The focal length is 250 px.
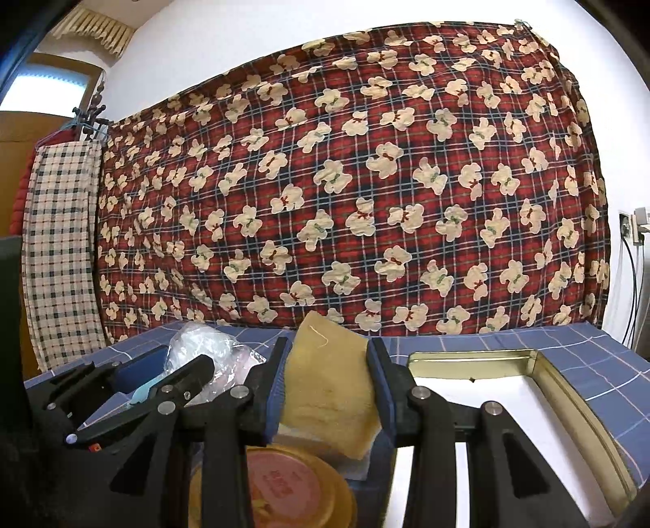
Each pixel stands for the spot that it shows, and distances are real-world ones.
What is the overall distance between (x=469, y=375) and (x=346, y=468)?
0.727 feet

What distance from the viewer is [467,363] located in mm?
289

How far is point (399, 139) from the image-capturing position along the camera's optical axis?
16.72 inches

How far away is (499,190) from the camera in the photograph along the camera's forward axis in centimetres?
41.5

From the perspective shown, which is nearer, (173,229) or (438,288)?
(438,288)

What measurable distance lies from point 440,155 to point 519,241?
0.825 feet

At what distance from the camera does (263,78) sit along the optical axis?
19.15 inches

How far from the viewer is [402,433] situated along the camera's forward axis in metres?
0.063

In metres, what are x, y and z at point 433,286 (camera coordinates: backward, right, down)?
(-0.485, 0.218, 0.015)

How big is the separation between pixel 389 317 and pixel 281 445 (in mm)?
400

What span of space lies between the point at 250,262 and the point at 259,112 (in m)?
0.376

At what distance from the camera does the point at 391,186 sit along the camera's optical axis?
45.5 cm

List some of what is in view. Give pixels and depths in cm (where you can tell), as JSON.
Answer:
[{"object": "tan sponge", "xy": [329, 389], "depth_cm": 10.3}, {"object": "gold tin tray", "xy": [568, 389]}, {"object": "round tan lid", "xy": [283, 487], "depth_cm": 11.5}]

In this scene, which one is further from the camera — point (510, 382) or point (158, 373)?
point (510, 382)

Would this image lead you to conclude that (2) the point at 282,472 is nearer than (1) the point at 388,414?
No

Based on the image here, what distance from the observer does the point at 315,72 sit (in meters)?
0.432

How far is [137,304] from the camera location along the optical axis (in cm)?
70.1

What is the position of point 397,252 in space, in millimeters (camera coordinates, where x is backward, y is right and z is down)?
(-480, 137, -54)
